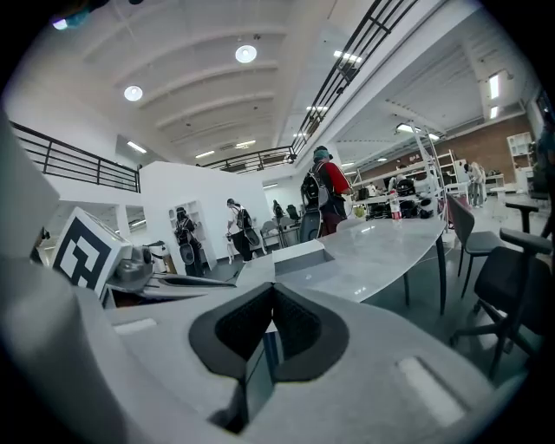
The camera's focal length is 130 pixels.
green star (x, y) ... Green star not found.
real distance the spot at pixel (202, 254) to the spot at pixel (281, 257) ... 3.3 metres.
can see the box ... Yes.
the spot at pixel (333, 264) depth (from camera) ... 0.4 metres.
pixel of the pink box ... Can't see any pink box.
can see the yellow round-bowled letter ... No.
